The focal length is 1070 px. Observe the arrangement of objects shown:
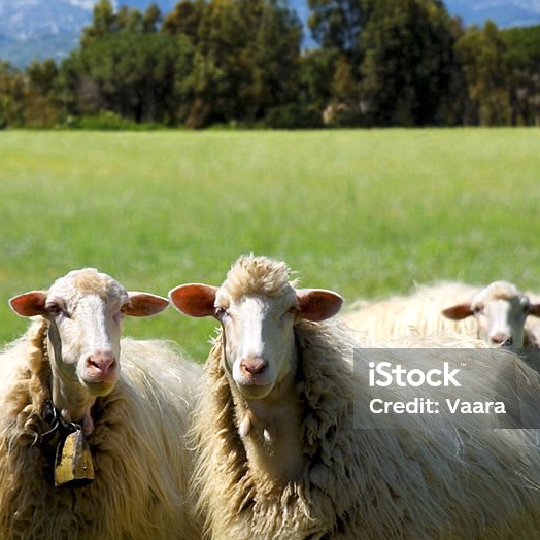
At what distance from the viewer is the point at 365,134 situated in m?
61.9

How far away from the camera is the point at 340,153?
48600 millimetres

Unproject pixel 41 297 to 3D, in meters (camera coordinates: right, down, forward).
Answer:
(-1.17, 0.14, 5.47)

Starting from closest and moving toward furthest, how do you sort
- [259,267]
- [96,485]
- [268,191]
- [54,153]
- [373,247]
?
[259,267], [96,485], [373,247], [268,191], [54,153]

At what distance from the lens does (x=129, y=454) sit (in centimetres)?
563

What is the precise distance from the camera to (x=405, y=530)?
15.5 feet

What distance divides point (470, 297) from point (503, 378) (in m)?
3.18

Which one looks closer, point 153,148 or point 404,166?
point 404,166

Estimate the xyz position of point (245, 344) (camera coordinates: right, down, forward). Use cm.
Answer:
(-10, 31, 449)

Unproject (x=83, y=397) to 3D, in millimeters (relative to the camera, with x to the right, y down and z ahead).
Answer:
(-951, 648, 5495)

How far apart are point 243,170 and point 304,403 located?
123 ft

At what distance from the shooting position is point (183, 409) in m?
6.26

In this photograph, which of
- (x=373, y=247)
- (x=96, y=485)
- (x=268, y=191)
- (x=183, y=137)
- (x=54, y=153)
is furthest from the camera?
(x=183, y=137)

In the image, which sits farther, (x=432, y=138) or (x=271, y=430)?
(x=432, y=138)

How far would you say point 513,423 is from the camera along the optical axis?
5448mm

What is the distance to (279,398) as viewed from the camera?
4.82 meters

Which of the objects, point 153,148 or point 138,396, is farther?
point 153,148

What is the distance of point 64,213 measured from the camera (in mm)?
30527

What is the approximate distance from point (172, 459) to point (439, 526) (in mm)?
1728

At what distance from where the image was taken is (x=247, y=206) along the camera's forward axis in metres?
31.0

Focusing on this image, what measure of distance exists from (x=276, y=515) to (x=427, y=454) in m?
0.75

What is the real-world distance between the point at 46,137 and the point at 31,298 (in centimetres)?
5553

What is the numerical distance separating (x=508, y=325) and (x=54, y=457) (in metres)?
3.41
